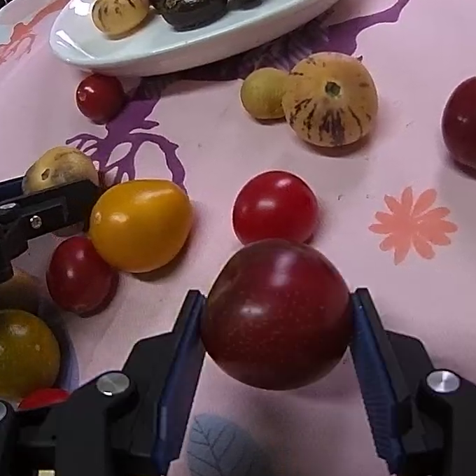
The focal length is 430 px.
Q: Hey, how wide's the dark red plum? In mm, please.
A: 37 millimetres
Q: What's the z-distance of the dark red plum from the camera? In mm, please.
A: 95 millimetres
